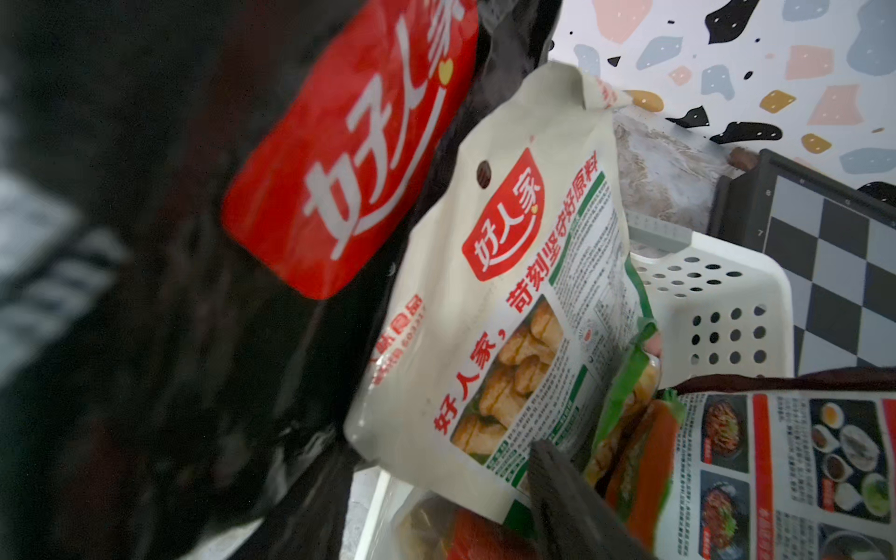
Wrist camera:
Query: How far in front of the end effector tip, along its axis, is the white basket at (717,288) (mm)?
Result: 143mm.
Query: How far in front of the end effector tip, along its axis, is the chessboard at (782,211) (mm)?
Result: 197mm.
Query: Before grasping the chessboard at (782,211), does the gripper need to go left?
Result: No.
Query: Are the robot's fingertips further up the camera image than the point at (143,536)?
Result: Yes.
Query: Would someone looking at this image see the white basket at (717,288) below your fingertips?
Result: No.
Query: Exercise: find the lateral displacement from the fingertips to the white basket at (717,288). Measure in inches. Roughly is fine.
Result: Right: 8in.
